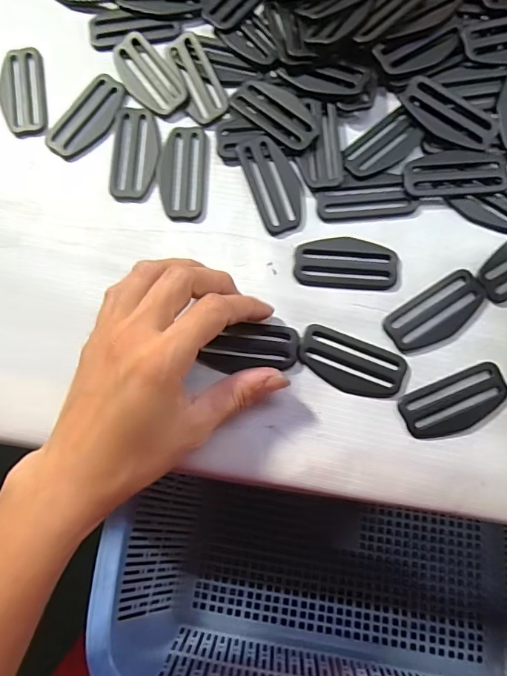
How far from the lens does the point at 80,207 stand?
27.7 cm

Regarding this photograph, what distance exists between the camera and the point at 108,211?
10.87 inches

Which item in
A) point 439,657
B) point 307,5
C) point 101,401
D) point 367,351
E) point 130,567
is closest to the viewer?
point 101,401

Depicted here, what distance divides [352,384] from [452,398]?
5.5 centimetres

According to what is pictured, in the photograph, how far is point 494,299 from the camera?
0.844 feet

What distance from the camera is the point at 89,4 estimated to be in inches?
11.94

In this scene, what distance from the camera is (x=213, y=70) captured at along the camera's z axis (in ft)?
0.931

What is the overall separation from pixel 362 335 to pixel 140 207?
15.2 centimetres

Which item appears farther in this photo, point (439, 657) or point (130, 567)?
point (439, 657)

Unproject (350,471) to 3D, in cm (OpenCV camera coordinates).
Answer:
(5.2, 7.2, 24.5)

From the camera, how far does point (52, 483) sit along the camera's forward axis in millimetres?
204

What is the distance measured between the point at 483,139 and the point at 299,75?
0.383 feet

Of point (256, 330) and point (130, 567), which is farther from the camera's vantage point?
point (130, 567)

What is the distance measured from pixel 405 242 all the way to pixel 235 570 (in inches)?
12.37

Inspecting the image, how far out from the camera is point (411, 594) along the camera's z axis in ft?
1.303

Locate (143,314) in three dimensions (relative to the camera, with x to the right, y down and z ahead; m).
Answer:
(-0.052, -0.011, 0.215)

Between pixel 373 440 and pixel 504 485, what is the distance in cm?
7.0

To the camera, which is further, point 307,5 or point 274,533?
point 274,533

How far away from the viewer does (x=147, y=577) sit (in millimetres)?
357

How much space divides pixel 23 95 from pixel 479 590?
1.702ft

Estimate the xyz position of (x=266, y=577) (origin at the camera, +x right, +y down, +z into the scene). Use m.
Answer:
(0.011, 0.212, 0.403)

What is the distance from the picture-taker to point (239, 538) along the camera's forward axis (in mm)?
412

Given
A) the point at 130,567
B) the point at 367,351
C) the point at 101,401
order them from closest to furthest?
1. the point at 101,401
2. the point at 367,351
3. the point at 130,567
